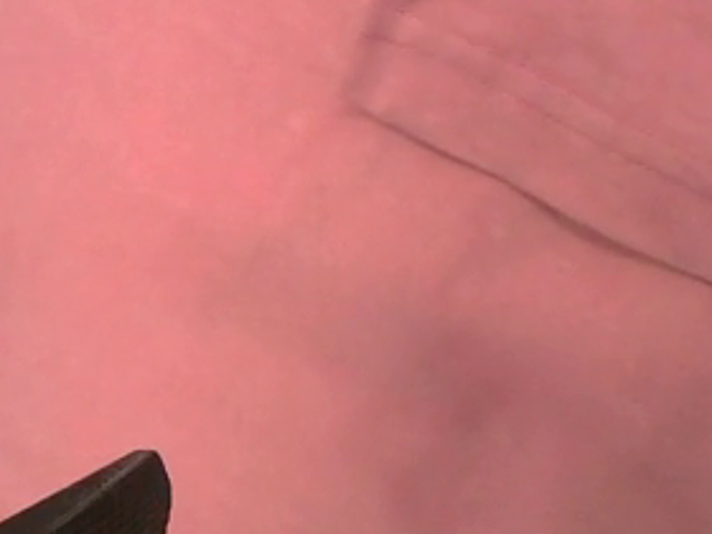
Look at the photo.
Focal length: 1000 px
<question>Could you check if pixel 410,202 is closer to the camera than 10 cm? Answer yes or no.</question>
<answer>No</answer>
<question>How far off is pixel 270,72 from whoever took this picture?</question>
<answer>The depth is 22.0 cm.</answer>
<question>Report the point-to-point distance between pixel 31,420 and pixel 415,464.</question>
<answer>Estimated: 10.7 cm.</answer>
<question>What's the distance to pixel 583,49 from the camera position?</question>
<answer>19.1 cm or so.</answer>
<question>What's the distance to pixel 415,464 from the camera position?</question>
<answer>It's about 22.1 cm away.</answer>
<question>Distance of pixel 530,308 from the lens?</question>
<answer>About 20.4 cm.</answer>
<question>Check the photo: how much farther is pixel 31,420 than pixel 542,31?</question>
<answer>7.3 cm.</answer>
